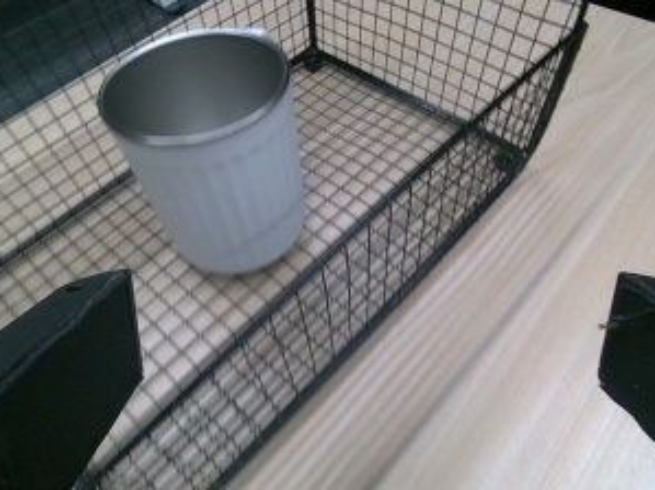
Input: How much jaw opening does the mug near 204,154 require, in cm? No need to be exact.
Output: It's about 8cm across.
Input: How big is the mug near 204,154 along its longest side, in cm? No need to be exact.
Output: Roughly 12cm.
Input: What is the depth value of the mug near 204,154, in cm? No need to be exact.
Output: Around 19cm.
